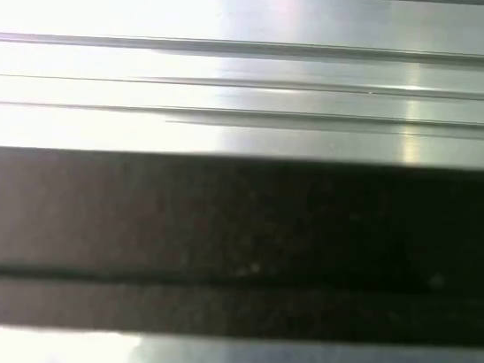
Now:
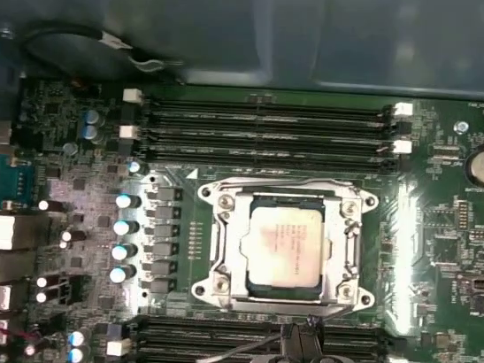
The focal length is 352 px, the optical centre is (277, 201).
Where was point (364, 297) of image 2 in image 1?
out of view
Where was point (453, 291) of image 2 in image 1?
out of view
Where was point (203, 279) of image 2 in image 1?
out of view
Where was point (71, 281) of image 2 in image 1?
out of view
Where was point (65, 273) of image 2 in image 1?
out of view
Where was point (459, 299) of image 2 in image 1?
out of view
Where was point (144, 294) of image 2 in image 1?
out of view
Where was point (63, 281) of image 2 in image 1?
out of view
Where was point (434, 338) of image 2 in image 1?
out of view
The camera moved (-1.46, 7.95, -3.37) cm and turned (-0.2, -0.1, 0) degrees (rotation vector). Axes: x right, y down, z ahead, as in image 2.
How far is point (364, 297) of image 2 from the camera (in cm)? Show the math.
In image 1: out of view, so can't triangulate
Estimated depth ≈ 20.1 cm
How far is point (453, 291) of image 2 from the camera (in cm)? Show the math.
In image 1: out of view, so can't triangulate
Estimated depth ≈ 20.1 cm
